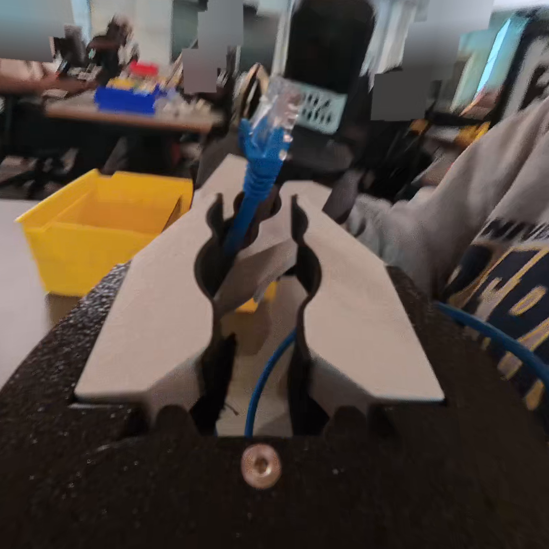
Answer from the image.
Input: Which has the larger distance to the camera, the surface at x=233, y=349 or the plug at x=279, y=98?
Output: surface at x=233, y=349
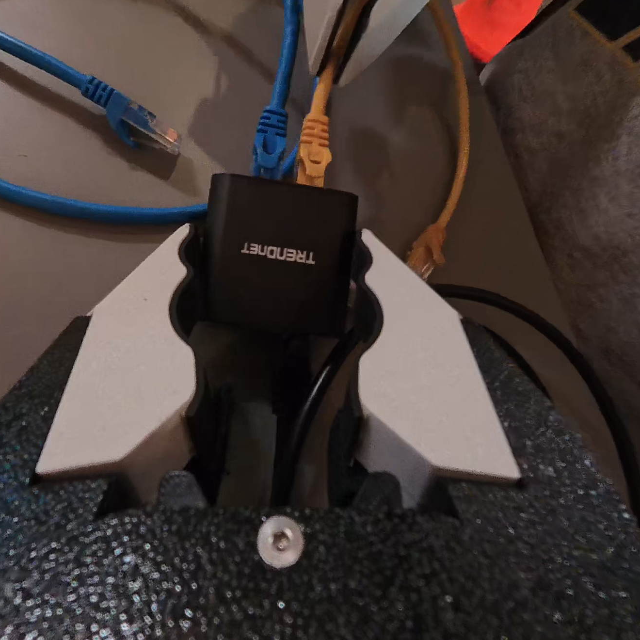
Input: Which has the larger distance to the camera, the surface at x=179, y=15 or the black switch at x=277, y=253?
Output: surface at x=179, y=15
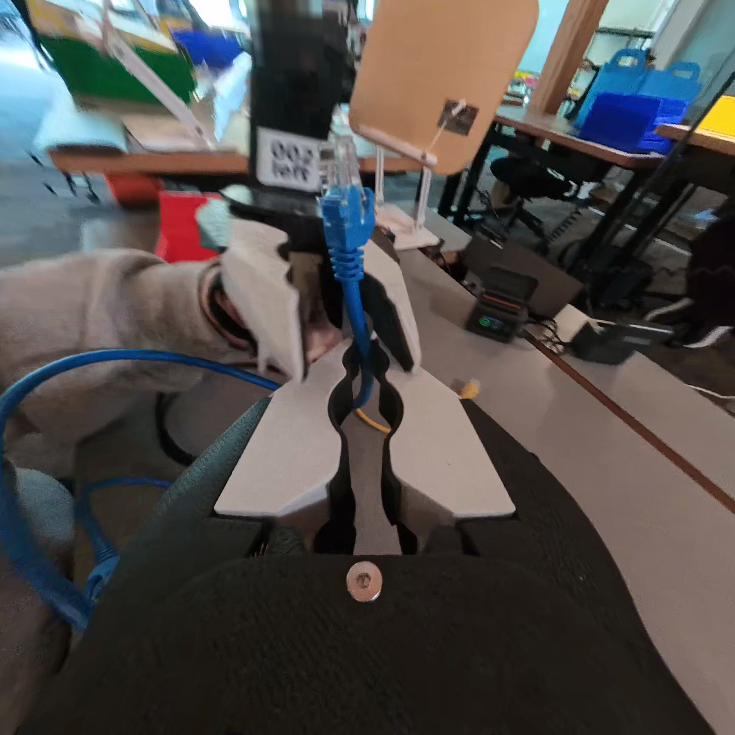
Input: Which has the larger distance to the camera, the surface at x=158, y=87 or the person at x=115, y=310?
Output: surface at x=158, y=87
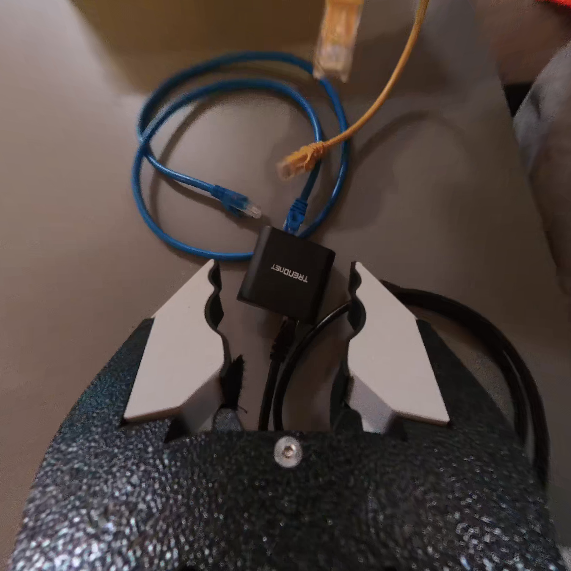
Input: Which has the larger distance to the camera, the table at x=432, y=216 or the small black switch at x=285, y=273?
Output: table
